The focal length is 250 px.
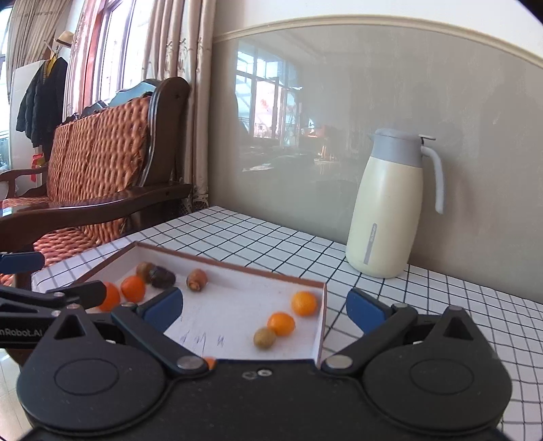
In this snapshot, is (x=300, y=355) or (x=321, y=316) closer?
(x=300, y=355)

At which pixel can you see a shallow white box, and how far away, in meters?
(238, 268), 0.377 meters

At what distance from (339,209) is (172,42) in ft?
2.509

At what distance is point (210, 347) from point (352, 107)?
0.556 meters

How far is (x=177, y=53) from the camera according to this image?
0.660 metres

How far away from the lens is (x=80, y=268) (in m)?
0.388

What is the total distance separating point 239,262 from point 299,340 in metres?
0.217

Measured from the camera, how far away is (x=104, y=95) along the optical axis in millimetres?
1555

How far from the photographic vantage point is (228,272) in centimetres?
38.2

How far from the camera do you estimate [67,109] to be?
4.586ft

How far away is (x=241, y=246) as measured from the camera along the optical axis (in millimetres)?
540

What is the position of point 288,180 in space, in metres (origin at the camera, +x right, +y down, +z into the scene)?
(0.064, -0.132, 0.663)

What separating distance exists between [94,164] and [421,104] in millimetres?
1119

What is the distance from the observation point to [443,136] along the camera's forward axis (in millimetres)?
415

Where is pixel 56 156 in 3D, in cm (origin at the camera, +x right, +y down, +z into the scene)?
(-147.8, -52.0, 128.6)

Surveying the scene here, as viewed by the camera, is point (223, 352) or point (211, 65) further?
point (211, 65)

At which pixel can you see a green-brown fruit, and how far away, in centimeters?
(265, 338), 28.0 centimeters

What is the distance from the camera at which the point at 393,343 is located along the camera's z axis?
66 mm

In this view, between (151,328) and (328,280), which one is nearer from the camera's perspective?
(151,328)

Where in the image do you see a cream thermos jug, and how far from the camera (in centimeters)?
[387,207], 40.4 centimeters
